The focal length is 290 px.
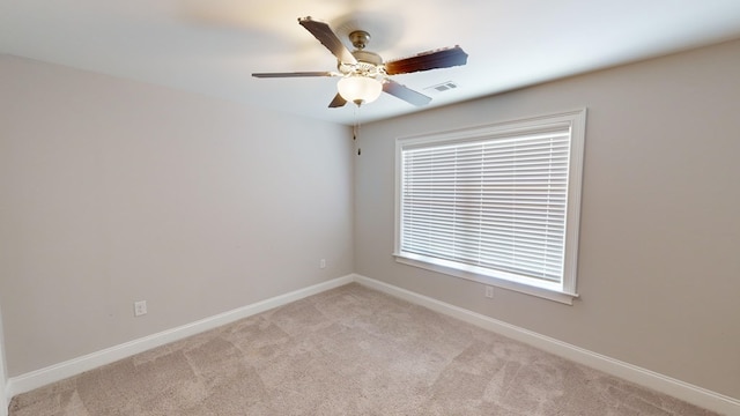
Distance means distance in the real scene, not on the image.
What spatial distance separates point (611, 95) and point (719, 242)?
117 cm

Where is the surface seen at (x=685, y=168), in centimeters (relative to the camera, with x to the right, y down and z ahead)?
(206, -26, 188)

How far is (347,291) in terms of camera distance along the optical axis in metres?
3.85

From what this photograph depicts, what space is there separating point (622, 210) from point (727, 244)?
1.74 ft

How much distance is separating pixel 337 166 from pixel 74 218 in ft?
8.47

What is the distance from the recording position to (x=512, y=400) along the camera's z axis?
6.37 feet

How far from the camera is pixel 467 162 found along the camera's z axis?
119 inches

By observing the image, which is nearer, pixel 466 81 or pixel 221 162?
pixel 466 81

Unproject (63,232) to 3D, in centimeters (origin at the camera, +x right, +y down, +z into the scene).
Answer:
(-228, 18, 214)

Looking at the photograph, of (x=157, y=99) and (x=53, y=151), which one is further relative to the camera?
(x=157, y=99)

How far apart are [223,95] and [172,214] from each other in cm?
121

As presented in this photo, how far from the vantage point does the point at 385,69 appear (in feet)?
5.11

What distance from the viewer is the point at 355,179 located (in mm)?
4137

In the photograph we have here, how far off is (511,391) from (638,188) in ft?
5.56

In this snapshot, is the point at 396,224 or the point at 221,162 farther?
the point at 396,224

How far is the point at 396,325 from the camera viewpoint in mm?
2965

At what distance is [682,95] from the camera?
1.87 m

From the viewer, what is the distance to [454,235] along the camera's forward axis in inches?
125

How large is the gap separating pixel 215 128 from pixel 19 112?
1241 millimetres

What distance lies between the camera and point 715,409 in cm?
184

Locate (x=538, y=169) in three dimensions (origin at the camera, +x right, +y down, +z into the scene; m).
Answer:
(1.47, -0.34, 2.53)
